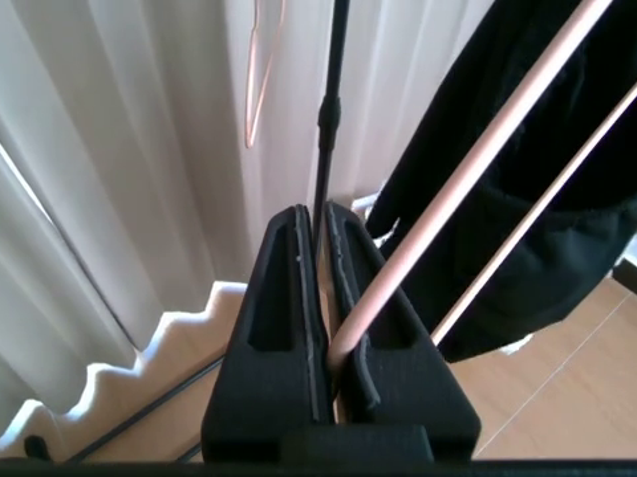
Where along the depth axis is the surface at [165, 253], counting from the camera?
1.03 meters from the camera.

How far away does the surface at [141, 88] sit from the point where this was shot?
About 0.70 meters.

Compute the norm of the vector from the surface at [86, 325] to the surface at [141, 88].
I'd say 0.62 meters.

Need depth of the surface at [398, 111] from the camera.
The depth is 1.27 meters.

What depth does the camera see the surface at [86, 325] at?
It's about 1.01 meters away.

